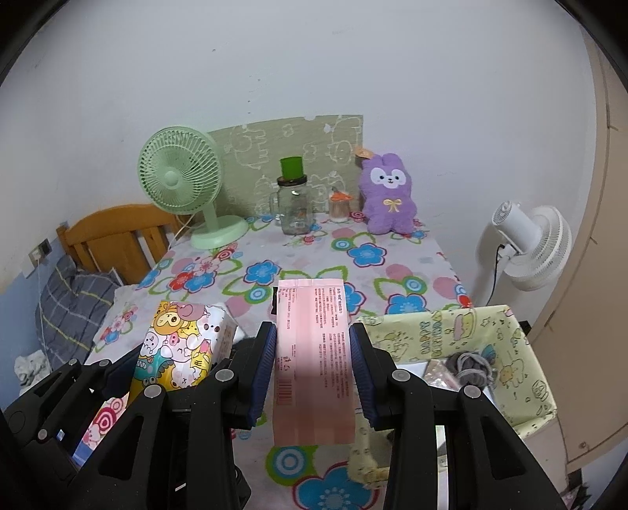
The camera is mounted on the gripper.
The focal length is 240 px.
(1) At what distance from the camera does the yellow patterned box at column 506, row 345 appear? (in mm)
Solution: 203 mm.
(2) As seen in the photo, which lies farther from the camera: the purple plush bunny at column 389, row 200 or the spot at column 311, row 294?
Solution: The purple plush bunny at column 389, row 200.
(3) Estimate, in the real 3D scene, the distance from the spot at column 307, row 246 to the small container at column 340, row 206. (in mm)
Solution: 149 mm.
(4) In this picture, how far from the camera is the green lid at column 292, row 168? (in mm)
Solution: 519 mm.
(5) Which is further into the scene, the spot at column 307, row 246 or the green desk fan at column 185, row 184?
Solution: The spot at column 307, row 246.
